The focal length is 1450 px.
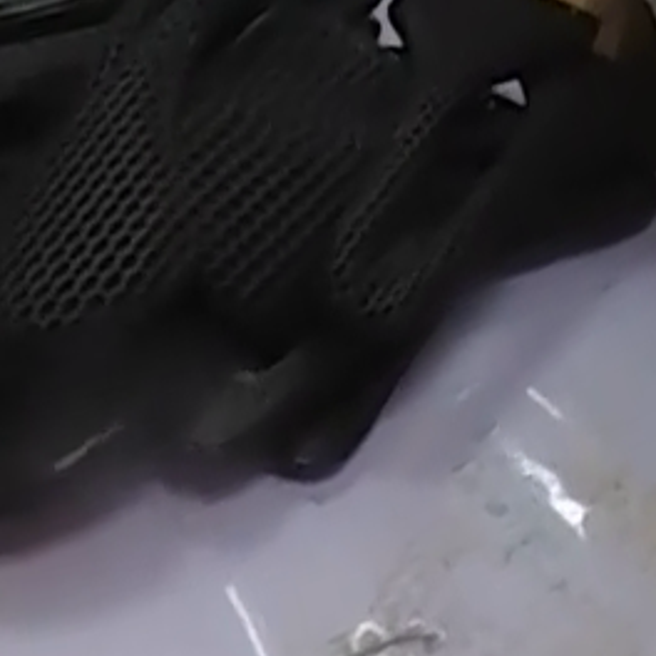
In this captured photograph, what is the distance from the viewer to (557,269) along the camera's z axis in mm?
527

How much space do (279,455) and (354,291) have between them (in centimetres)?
5.3

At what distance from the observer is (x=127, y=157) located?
1.440ft

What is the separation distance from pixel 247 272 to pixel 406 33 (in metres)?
0.14

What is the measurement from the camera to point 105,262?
41.6 centimetres

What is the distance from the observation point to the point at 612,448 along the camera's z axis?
450mm

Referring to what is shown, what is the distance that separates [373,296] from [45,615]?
0.13 metres

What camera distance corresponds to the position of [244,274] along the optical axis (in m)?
0.44

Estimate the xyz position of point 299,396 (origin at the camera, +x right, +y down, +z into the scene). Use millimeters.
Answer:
(-8, 20, 423)

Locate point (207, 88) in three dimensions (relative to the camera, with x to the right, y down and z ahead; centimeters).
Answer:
(-3.9, -7.8, 47.0)

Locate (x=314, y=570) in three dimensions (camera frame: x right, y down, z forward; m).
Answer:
(-0.004, 0.068, 0.408)

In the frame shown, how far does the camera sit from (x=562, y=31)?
0.54 m

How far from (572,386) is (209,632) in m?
0.15

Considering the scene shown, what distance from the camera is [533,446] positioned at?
45.1cm

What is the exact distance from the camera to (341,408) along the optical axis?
1.424 feet

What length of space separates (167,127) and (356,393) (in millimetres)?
101

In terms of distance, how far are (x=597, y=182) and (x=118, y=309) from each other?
197 mm

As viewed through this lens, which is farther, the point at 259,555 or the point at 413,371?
the point at 413,371

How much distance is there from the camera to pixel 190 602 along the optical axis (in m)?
0.40
